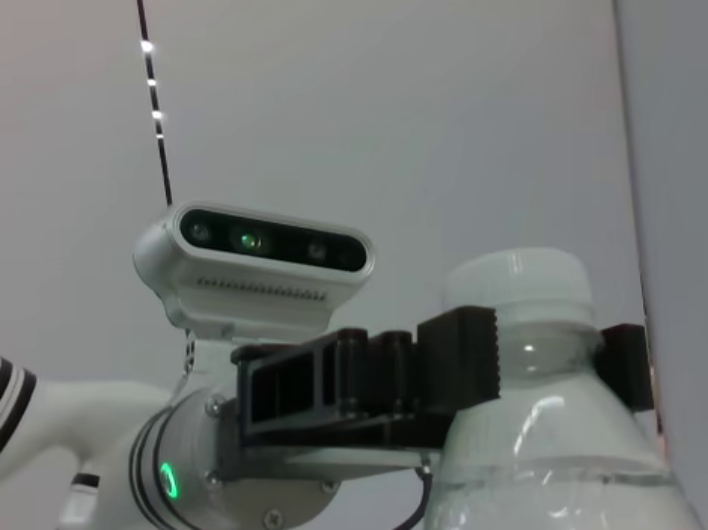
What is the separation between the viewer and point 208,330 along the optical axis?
35.1 cm

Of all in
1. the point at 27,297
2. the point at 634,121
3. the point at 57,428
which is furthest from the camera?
the point at 634,121

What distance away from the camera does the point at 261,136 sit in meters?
0.75

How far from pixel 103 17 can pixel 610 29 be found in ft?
1.41

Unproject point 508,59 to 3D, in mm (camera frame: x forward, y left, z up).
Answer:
(795, -133, 177)

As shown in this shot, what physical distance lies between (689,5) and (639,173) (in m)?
0.15

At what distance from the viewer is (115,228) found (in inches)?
28.41

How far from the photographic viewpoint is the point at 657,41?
0.76 metres

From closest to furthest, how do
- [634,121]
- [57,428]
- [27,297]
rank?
[57,428] → [27,297] → [634,121]

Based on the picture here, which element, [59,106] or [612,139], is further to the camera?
[612,139]

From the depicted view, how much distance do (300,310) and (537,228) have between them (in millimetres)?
473

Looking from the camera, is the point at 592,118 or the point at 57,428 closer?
the point at 57,428

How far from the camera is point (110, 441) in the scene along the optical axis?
0.39 metres

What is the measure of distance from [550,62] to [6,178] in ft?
1.51

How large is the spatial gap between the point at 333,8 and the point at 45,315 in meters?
0.34

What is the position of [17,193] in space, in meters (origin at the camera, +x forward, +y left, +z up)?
(0.704, 0.256, 0.054)

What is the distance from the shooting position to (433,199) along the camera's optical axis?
0.78 metres

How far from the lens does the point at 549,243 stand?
801 millimetres

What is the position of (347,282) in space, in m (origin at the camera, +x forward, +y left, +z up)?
(0.356, 0.003, -0.007)

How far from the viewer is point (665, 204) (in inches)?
30.71

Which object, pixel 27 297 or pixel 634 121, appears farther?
pixel 634 121

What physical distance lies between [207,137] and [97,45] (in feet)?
0.35

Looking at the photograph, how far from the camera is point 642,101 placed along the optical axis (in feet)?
2.60
